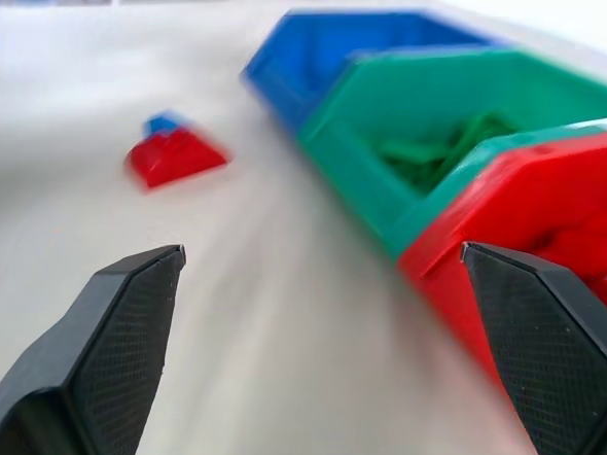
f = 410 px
Question: whats closer to the camera the surface at 431,231 or the red brick at 175,155
Answer: The surface at 431,231.

Question: What's the depth of the surface at 247,427 in this frame? Measure in inches. Roughly is fine. Spell it out.
Answer: Six inches.

Question: The surface at 332,304 vs the surface at 328,88: is the first one farther from the camera? (Y/N)
Answer: N.

Question: Measure how far the surface at 111,174 and the red brick at 175,155 are from each other. Measure in inches. Roughly is fine. Spell it out.
Answer: Two inches.

Question: The surface at 576,447 nearer to the lens than the surface at 111,174? (Y/N)
Answer: Y.

Question: What's the length of the vector from the surface at 328,88 to the surface at 332,304? Measure in inches. Roughly is fine. Spell it out.
Answer: Six inches.

Question: What's the depth of the surface at 543,438 in this frame? Measure in inches. Roughly is fine. Spell it out.
Answer: Three inches.

Question: Can you estimate how far the surface at 543,438 is from the surface at 431,231? Measure in inches. Roughly is fine. Spell it out.
Answer: Five inches.

